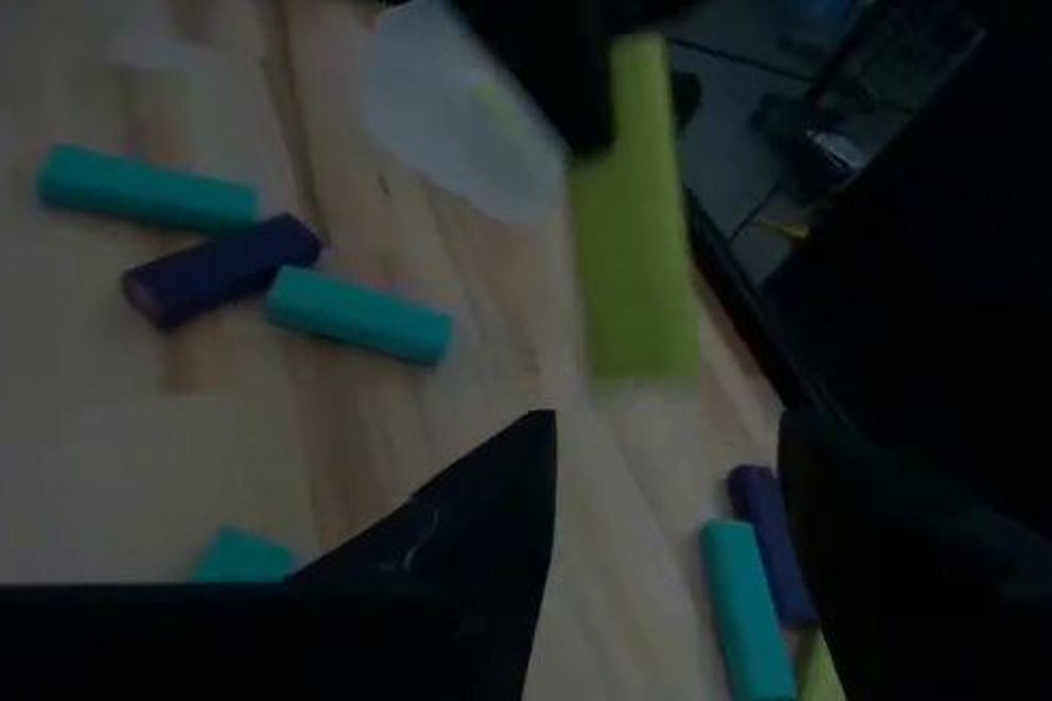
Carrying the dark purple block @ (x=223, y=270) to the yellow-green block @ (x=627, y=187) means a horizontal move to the right in the frame.
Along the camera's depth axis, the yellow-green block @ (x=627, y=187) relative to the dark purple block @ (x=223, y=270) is closer.
